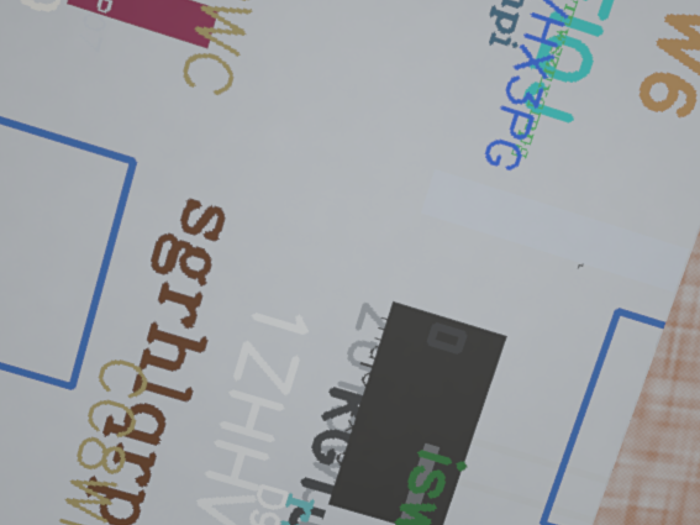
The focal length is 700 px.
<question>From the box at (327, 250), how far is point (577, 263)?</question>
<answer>It comes to 0.045 metres.</answer>
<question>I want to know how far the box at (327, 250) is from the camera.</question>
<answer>The depth is 0.125 metres.</answer>
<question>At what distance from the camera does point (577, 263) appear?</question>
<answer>Close to 0.126 metres.</answer>
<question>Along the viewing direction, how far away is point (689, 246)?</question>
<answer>Its depth is about 0.125 metres.</answer>
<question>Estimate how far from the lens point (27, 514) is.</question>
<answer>It's roughly 0.131 metres from the lens.</answer>
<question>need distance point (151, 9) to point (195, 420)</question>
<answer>About 0.073 metres.</answer>
